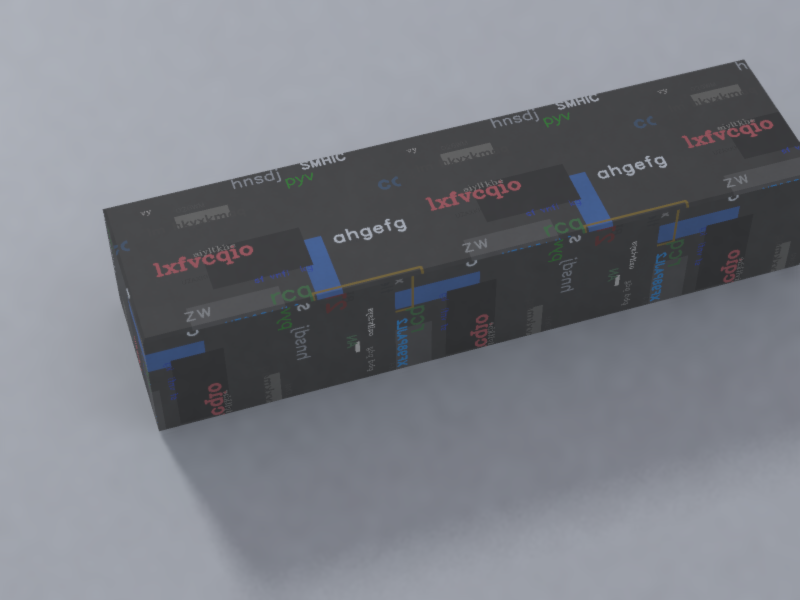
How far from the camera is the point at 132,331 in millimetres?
463

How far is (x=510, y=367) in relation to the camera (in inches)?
18.54

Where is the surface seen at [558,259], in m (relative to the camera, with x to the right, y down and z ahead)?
(0.040, -0.010, 0.457)

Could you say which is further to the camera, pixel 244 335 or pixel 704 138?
pixel 704 138

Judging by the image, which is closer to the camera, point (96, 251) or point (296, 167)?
point (296, 167)

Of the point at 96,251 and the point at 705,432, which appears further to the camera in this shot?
the point at 96,251

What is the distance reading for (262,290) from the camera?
44.0cm

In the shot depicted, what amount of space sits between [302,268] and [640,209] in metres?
0.087

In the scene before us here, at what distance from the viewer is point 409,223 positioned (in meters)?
0.454

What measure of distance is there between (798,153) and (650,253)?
1.85 inches

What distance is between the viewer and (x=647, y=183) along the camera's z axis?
463mm

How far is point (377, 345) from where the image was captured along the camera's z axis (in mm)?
460

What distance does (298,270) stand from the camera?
444mm

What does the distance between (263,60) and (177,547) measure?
6.92 inches

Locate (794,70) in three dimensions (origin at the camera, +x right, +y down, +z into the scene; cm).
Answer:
(12.0, -7.0, 54.5)

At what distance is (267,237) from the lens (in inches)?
17.77

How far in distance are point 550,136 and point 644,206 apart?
0.112ft
